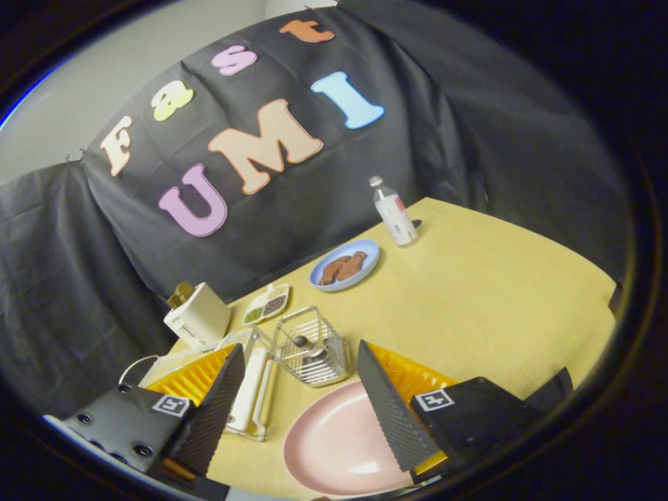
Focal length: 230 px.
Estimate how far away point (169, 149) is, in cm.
75.7
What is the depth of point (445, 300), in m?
0.31
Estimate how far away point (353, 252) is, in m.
0.64
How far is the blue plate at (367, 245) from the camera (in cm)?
62.8
